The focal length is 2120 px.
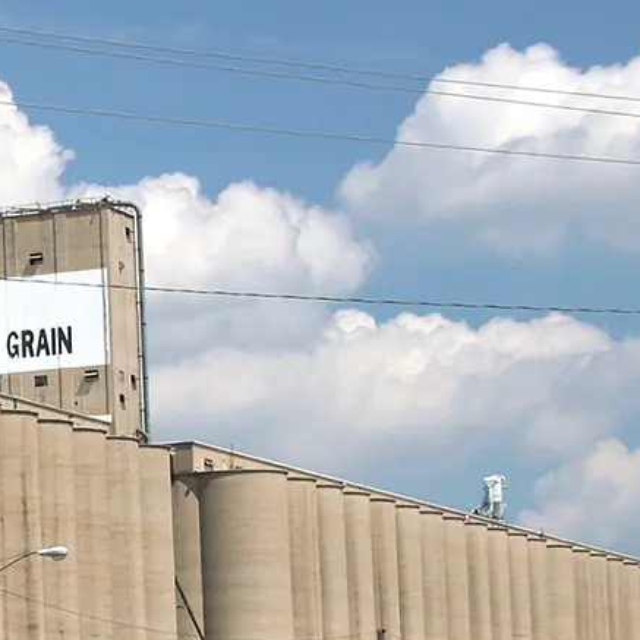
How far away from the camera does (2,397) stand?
76856 mm

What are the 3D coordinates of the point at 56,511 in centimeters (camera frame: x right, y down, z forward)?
(-939, 684, 7580)

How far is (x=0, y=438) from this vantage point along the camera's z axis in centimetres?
7367

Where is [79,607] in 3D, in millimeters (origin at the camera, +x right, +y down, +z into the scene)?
(-8496, 10143, 74958)

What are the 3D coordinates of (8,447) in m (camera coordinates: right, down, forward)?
(-10.78, 4.42, 73.77)

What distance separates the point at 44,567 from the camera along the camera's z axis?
73856mm

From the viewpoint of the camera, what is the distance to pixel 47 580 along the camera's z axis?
7363 centimetres

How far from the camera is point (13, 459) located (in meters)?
73.9

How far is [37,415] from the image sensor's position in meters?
76.2

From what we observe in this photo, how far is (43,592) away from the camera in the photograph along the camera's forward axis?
73.2 metres

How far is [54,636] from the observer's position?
73.2 meters

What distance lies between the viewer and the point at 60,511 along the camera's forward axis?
76.0 metres
